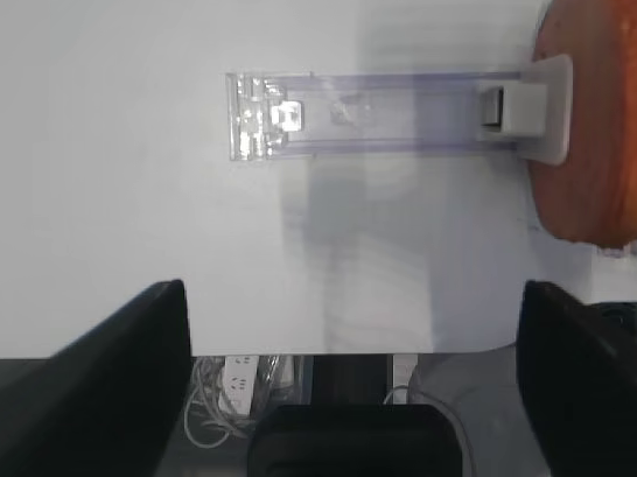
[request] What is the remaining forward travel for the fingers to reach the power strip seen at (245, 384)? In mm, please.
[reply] Roughly 115 mm.
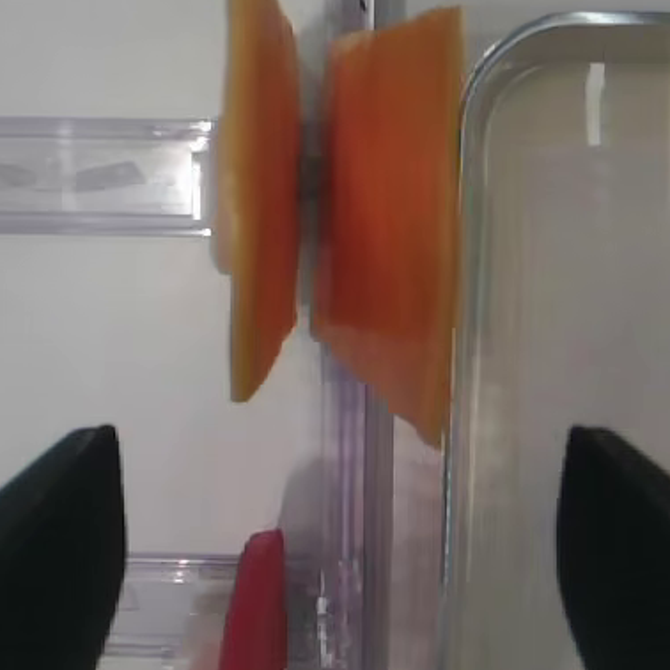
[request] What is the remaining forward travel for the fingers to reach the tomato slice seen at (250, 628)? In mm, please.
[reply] Roughly 69 mm.
